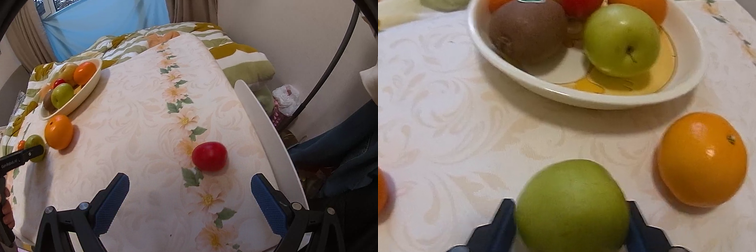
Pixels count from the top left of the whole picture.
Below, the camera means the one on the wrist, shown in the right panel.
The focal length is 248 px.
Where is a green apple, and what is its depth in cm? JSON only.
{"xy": [571, 216], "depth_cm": 8.8}
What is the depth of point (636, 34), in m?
0.143
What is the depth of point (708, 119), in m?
0.123
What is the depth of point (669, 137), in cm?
13.0
